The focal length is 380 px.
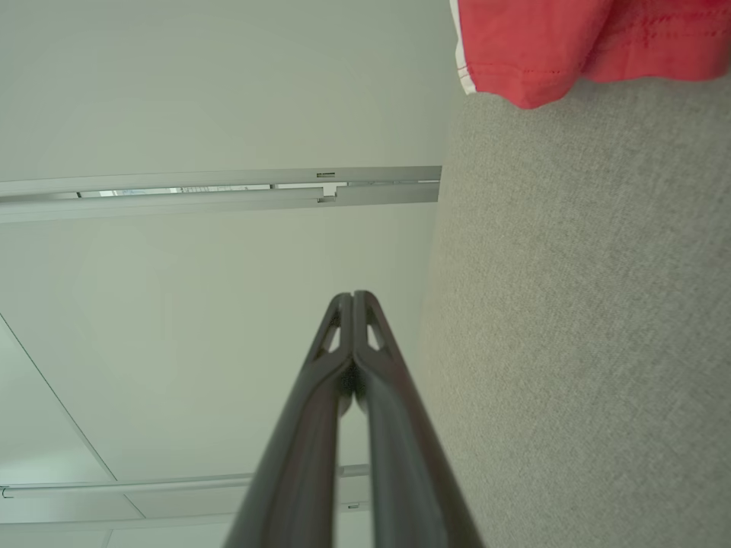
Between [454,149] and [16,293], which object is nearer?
[454,149]

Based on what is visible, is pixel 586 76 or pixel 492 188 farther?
pixel 492 188

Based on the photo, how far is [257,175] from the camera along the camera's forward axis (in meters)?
0.682

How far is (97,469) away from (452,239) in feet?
4.411

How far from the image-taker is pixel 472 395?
12.40 inches

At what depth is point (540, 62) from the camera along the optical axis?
15.1cm

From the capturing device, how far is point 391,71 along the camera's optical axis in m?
0.619

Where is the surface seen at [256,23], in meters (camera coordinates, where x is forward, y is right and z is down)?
(0.555, -0.165, -0.383)

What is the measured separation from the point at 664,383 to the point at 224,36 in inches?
26.24

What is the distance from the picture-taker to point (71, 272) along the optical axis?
0.732 meters

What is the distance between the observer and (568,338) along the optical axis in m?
0.196

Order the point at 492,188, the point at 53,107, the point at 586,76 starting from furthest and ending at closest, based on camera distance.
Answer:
the point at 53,107, the point at 492,188, the point at 586,76

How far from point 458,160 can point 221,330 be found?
703 mm

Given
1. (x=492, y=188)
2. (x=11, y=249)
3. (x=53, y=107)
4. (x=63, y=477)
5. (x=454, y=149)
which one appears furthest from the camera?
(x=63, y=477)

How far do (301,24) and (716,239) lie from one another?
0.614 m

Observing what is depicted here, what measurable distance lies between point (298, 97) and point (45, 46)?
395mm

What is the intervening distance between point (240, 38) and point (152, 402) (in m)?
0.900

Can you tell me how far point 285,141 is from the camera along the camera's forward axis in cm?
65.8

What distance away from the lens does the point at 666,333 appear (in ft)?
0.469

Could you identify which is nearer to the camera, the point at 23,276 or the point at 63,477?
the point at 23,276

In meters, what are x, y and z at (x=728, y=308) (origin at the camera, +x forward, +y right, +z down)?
(0.121, 0.114, 0.011)

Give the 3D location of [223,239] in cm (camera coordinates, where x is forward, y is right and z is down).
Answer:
(73.6, -28.3, -6.9)

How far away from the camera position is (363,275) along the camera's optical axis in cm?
82.8
